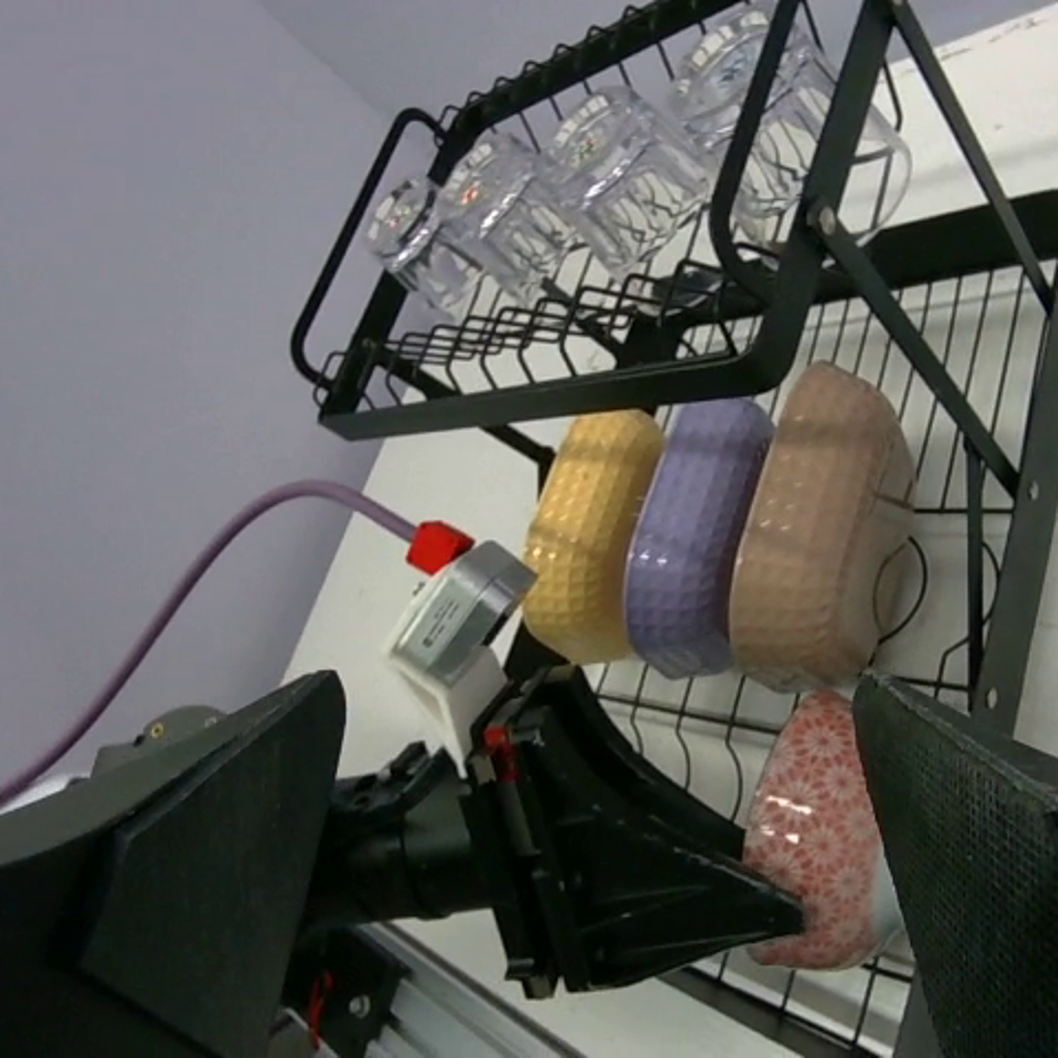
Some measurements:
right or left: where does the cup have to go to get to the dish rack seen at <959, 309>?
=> right
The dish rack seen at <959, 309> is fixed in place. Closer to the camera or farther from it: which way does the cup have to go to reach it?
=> farther
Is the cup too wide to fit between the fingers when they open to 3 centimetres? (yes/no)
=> yes
